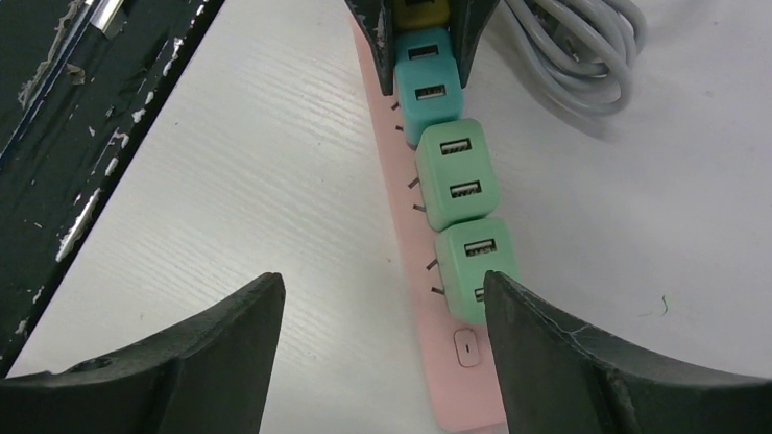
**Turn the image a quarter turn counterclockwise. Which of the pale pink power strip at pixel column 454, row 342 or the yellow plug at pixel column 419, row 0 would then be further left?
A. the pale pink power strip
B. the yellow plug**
B

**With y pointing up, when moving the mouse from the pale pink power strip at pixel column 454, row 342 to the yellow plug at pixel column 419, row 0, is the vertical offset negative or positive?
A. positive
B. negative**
A

